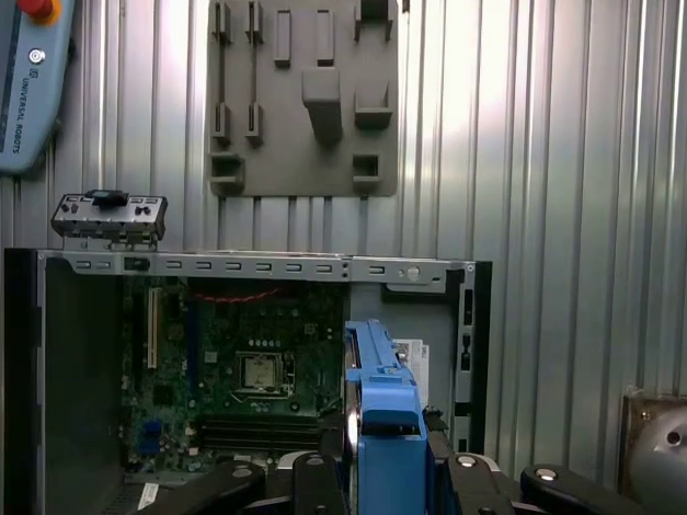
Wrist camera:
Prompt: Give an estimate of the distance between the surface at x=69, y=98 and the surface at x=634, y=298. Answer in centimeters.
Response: ~67.7 cm.

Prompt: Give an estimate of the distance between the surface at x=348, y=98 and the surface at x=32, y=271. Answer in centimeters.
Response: ~34.0 cm.

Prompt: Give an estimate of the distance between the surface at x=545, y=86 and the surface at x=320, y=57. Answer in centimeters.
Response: ~25.0 cm.

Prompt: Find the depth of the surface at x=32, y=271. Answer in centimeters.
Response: ~32.1 cm.

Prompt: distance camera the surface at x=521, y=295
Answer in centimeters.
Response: ~48.2 cm.

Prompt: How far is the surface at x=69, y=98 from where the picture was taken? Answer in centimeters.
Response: ~49.1 cm.

